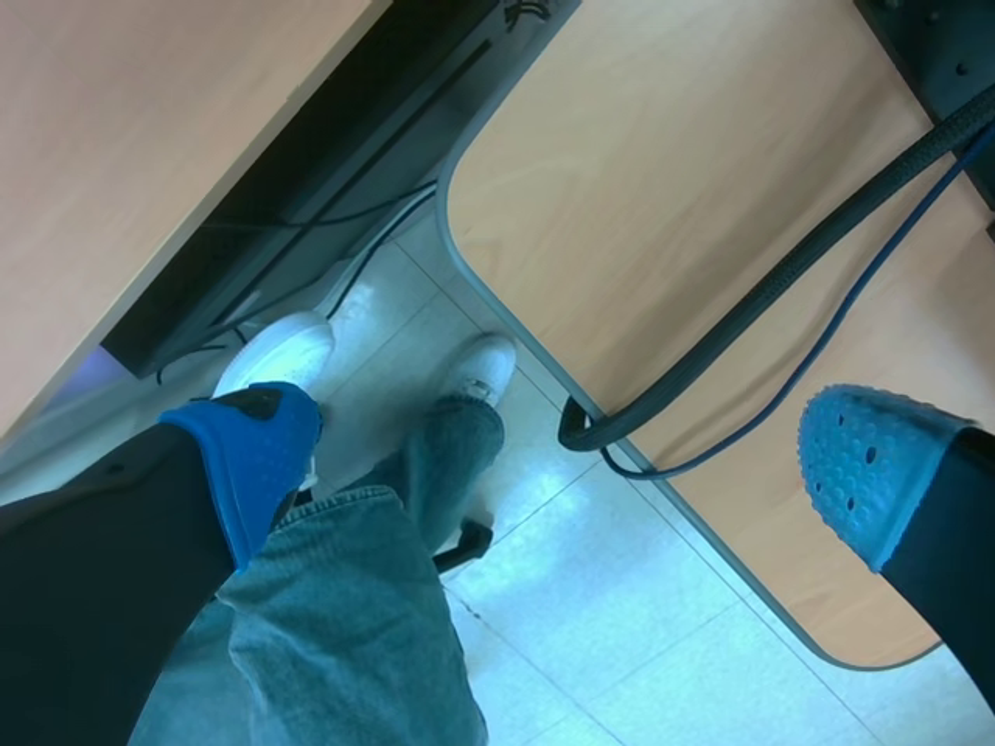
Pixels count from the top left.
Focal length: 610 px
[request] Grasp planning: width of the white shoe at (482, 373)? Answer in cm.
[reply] 9.9
